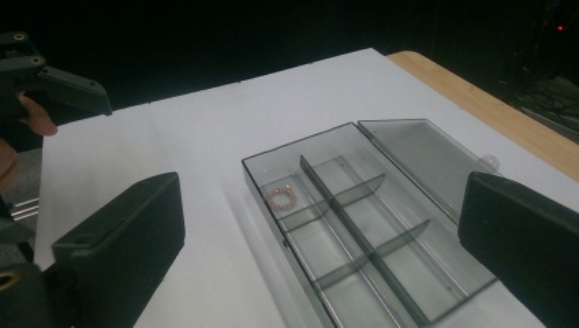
Say the depth of point [171, 56].
Answer: 57.2 cm.
Does point [407, 245] lie beyond 50 cm of the camera? Yes or no?
Answer: No.
Point [425, 280] closer than 50 cm to the lens? Yes or no?
Answer: Yes.
Estimate the distance that separates point [373, 258] and point [424, 84].
Answer: 32.7 cm.
What's the depth to point [373, 258]?
Answer: 23.9 cm.
Could you estimate how far point [187, 77] is from the camera?
Answer: 61.1 cm.
